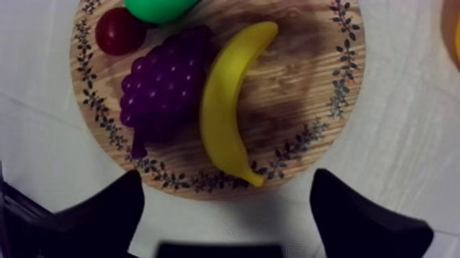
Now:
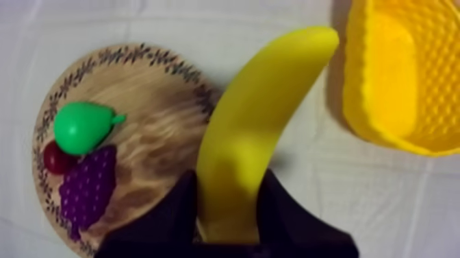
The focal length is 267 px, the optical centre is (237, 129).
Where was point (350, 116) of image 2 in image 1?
out of view
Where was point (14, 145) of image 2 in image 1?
[48, 22]
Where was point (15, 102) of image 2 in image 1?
out of view
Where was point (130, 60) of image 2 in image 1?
out of view
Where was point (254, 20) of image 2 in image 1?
out of view
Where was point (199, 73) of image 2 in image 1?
out of view
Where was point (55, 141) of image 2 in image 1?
[116, 6]
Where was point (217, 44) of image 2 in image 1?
out of view
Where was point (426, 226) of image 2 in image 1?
out of view
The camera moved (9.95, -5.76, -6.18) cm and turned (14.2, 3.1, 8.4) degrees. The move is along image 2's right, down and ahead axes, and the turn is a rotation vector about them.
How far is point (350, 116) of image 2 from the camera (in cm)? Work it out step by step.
In image 1: out of view, so can't triangulate
Depth ≈ 28.5 cm
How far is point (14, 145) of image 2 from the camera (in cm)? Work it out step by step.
In image 1: (48, 22)
Lens distortion: too large to triangulate
Depth ≈ 31.2 cm
